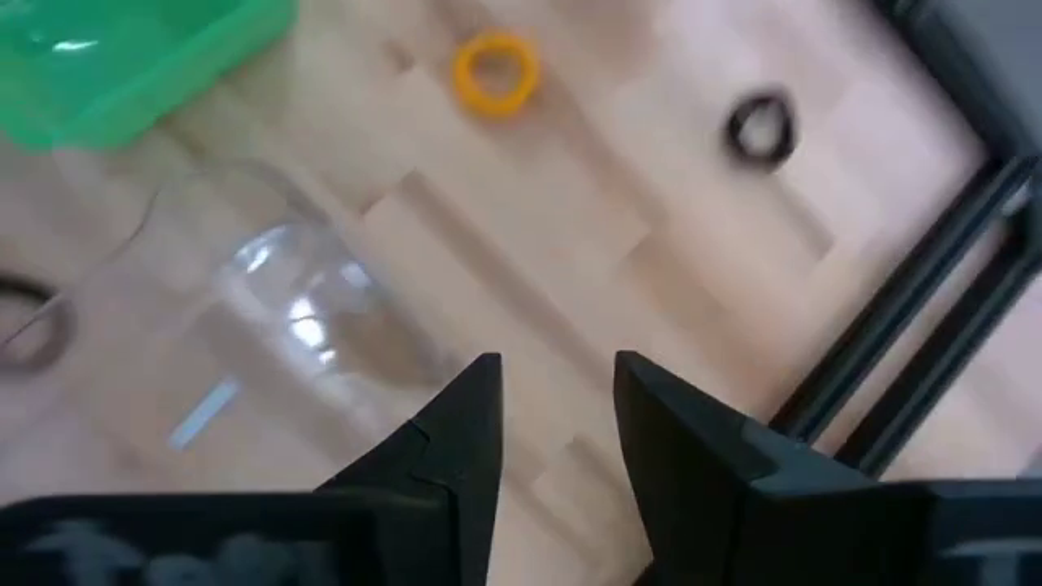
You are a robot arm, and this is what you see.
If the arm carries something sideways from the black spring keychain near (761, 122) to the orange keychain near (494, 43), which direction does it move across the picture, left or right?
Left.
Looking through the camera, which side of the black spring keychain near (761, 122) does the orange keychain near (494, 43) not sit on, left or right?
Right.
